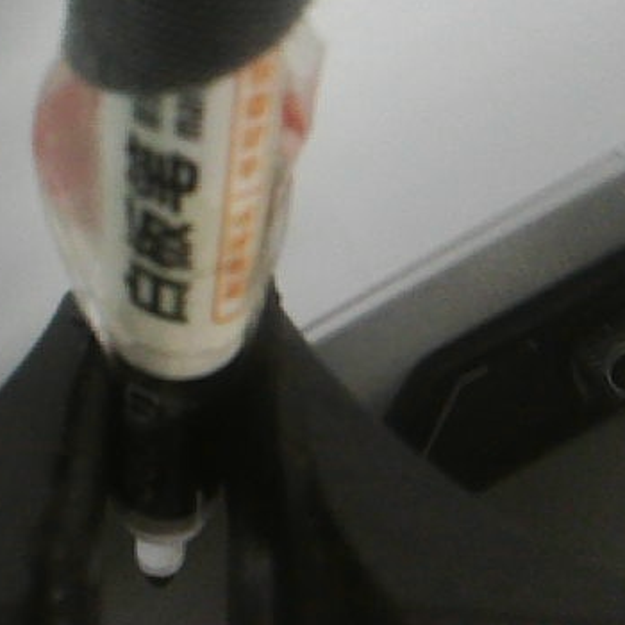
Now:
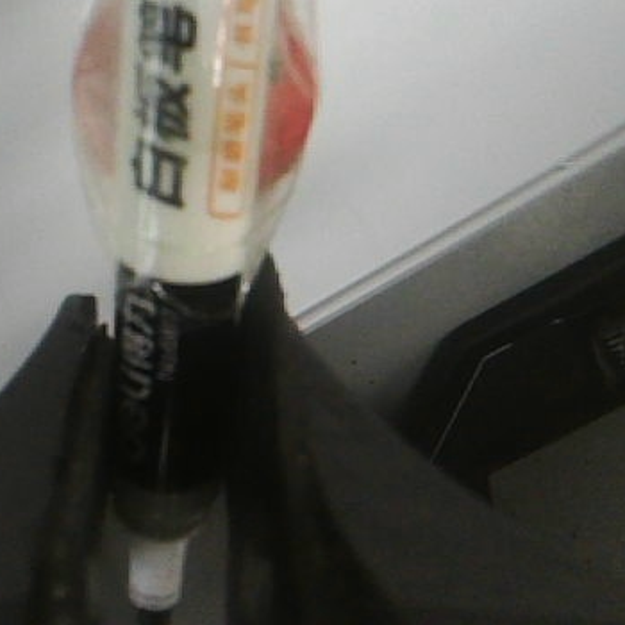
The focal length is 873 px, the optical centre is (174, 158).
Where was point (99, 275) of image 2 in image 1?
hidden
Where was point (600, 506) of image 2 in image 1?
[590, 526]
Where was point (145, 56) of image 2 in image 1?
moved
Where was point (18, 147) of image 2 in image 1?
hidden
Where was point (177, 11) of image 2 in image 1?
moved
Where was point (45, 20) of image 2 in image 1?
out of view
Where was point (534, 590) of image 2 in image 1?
on the gripper
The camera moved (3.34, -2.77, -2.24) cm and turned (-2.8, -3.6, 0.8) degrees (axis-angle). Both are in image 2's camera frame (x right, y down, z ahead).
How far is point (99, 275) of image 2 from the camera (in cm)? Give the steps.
Match in image 1: hidden, so can't triangulate
Estimated depth ≈ 29.9 cm
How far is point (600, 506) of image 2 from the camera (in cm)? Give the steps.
Match in image 1: (590, 526)
Lens distortion: small
Corrected for the turn = (590, 526) rotated by (2.8, 3.6, -0.8) degrees = (656, 482)
Disparity in x = 656 − 600 = 56 px
Pixels from centre = 656 − 174 = 482 px
Depth = (focal length × move right − pixels from centre × move ahead) / disparity = (873 × 3.34 − 482 × (-2.24)) / 56 = (2915.82 − (-1079.68)) / 56 = 3995.5 / 56 = 71.3 cm
